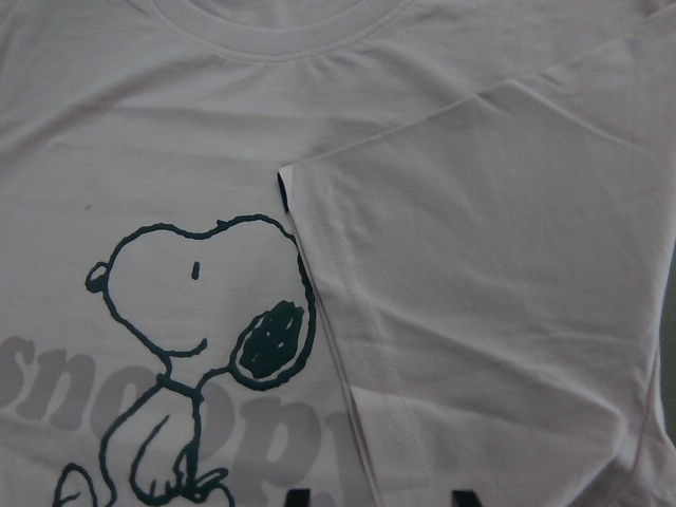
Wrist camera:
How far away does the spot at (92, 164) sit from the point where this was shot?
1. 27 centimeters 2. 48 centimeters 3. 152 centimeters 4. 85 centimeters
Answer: 1
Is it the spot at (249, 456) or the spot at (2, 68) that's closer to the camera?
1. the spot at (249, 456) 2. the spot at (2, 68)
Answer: 1
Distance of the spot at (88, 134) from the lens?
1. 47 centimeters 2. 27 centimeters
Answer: 2
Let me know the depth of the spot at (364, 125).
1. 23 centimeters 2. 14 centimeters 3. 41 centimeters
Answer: 1
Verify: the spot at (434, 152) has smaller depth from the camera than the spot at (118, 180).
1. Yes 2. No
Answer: 1
